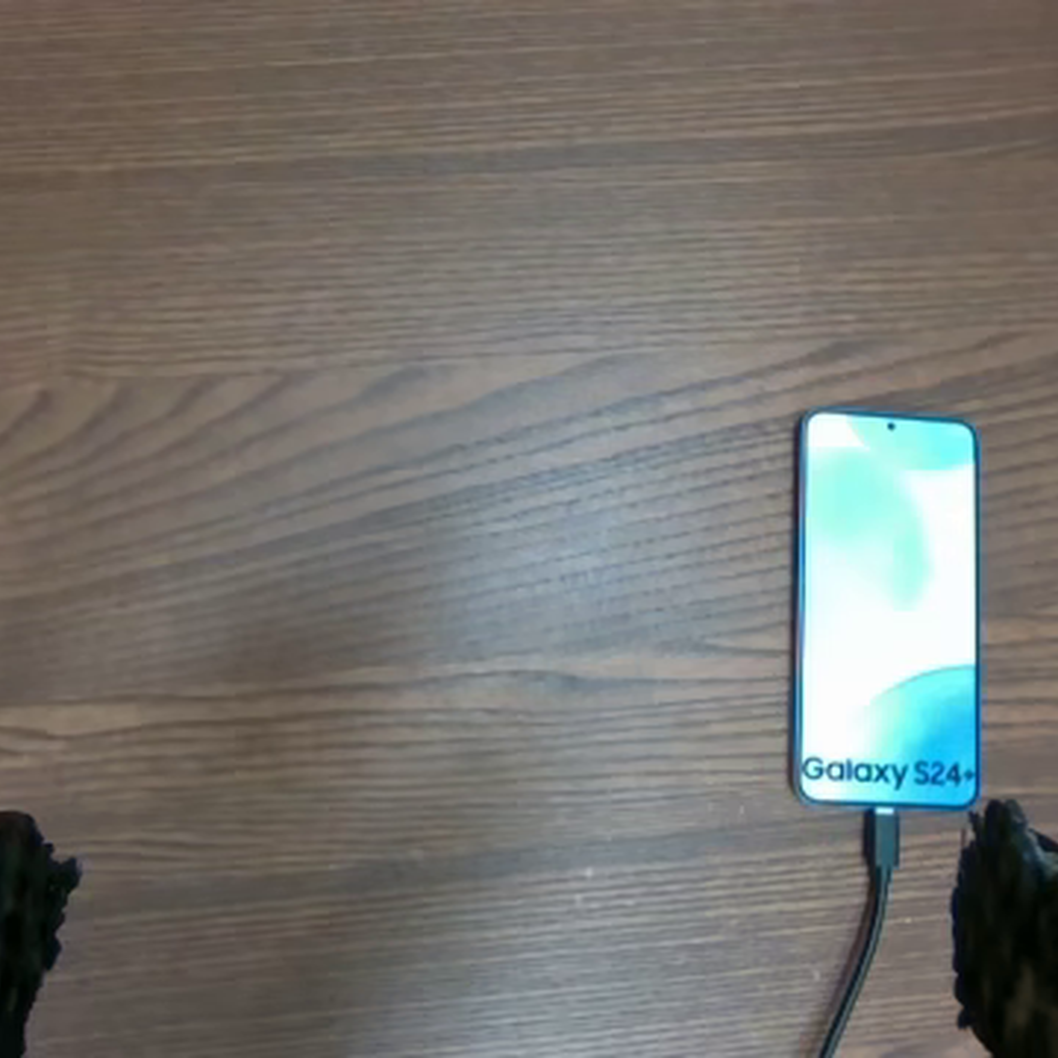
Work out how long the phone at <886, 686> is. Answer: 0.156 meters
